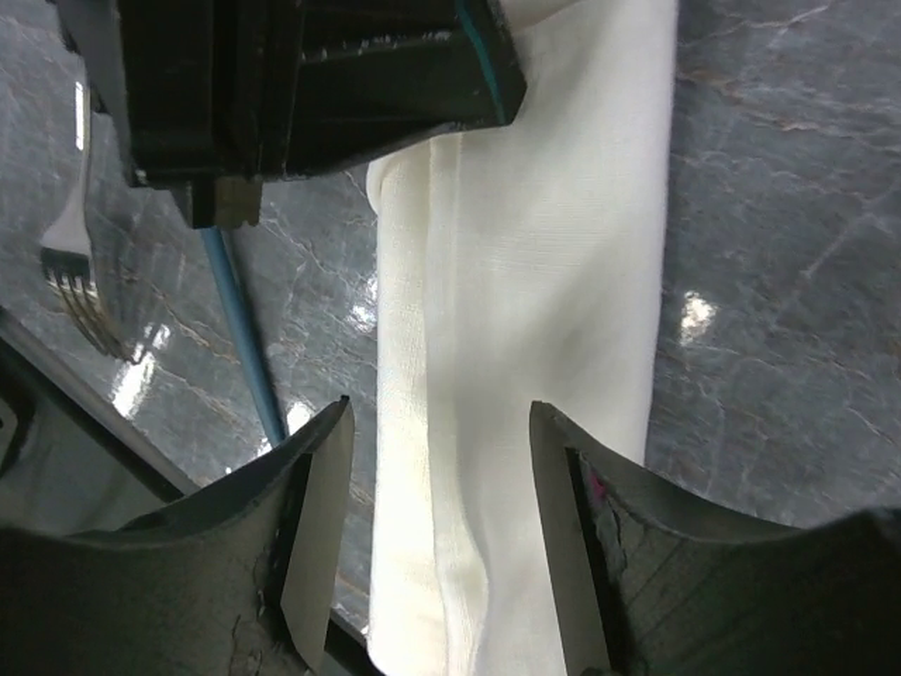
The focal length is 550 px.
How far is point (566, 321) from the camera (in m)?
0.16
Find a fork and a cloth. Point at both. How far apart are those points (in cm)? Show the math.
Fork: pixel (66, 259), depth ≈ 21.1 cm
Cloth: pixel (521, 231), depth ≈ 15.9 cm
Offset in the image plane ≈ 16.9 cm
Depth offset = 21.1 - 15.9 = 5.2 cm
Total distance = sqrt(offset in the image plane^2 + depth offset^2) = sqrt(16.9^2 + 5.2^2) = 17.7 cm
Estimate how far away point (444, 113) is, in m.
0.13
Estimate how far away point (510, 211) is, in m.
0.16
